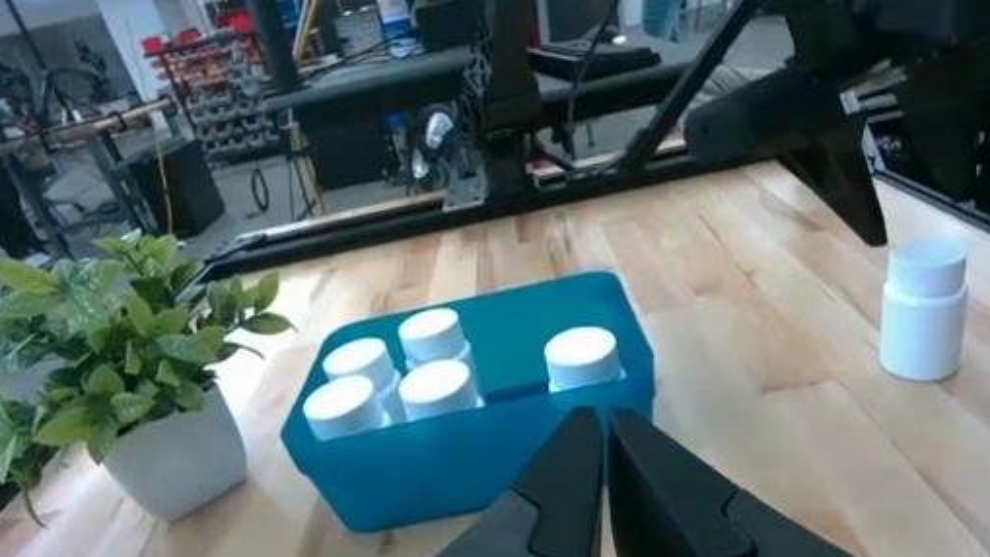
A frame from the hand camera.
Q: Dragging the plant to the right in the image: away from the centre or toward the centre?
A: Toward the centre.
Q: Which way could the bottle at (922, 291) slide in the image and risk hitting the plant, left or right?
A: Left.
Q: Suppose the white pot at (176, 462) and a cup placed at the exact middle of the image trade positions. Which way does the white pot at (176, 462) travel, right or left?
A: Right.
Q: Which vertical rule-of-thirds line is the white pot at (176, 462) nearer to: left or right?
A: Left.
